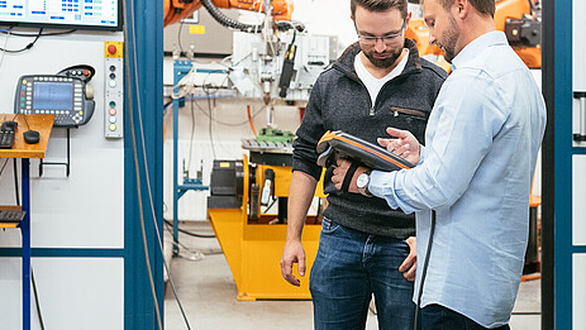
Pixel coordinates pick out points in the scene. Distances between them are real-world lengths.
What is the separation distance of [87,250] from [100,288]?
0.17 metres

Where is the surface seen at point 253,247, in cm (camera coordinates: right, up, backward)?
(-24, -51, -550)

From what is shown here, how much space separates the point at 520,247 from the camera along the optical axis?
1993 millimetres

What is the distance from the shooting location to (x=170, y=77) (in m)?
8.77

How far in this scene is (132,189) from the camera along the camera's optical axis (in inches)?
147

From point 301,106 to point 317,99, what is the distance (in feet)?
19.5

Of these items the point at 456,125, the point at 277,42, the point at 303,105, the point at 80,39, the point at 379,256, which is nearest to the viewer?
the point at 456,125

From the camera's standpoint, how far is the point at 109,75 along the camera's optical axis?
3695 mm

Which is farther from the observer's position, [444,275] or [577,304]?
[577,304]

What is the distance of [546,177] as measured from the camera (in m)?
4.11

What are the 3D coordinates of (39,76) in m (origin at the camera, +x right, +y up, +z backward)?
(-1.02, 0.36, -3.65)

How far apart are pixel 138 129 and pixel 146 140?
0.06 metres

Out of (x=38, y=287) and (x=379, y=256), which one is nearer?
(x=379, y=256)

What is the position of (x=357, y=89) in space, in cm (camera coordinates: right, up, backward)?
(18, 21, -249)

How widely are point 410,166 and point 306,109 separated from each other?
0.59 meters

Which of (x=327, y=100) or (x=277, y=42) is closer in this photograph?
(x=327, y=100)

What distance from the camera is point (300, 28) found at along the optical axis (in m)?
5.67

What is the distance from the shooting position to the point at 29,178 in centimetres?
350

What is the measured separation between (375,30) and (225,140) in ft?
22.6

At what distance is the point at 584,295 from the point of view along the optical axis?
13.6 ft

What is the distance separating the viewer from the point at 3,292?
3705 millimetres

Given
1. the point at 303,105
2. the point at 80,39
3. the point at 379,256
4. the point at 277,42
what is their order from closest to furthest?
the point at 379,256
the point at 80,39
the point at 277,42
the point at 303,105

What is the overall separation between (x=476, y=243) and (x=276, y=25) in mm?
3708
